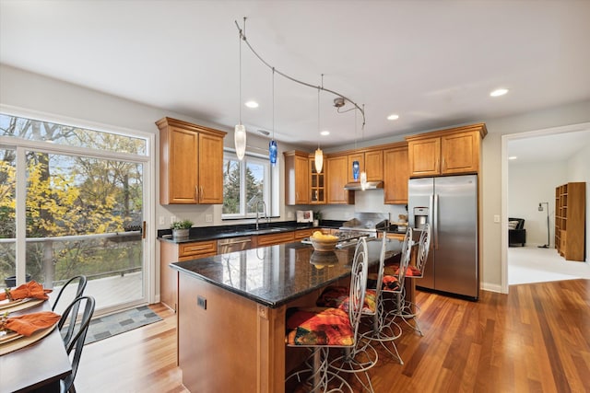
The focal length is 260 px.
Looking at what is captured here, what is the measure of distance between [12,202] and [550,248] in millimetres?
11698

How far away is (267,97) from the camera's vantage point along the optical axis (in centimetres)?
316

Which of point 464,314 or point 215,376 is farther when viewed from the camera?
point 464,314

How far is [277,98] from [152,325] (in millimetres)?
3026

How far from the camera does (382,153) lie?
4.81 m

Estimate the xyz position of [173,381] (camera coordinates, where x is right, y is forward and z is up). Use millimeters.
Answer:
(-931, 1974, -1422)

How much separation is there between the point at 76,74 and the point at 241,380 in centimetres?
319

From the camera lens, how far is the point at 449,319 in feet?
9.93

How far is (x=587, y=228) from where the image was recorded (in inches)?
233

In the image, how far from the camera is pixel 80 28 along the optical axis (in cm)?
194

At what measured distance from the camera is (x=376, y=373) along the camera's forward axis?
2.06 metres

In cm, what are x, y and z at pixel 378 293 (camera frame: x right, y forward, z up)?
(61, 187, -70)

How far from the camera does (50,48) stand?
218cm

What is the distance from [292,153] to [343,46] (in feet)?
10.6

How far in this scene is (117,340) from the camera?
2.54 meters

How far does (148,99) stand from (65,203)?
5.08 ft

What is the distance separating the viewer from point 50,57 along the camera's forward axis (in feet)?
7.57

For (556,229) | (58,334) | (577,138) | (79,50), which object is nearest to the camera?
(58,334)

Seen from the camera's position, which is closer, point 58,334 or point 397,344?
point 58,334

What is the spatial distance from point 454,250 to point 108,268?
15.5 feet

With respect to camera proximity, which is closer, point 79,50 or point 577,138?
point 79,50

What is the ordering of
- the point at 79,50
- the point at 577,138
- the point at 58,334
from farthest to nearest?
the point at 577,138 > the point at 79,50 > the point at 58,334

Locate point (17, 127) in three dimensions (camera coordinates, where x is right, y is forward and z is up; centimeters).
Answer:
(-279, 259, 70)
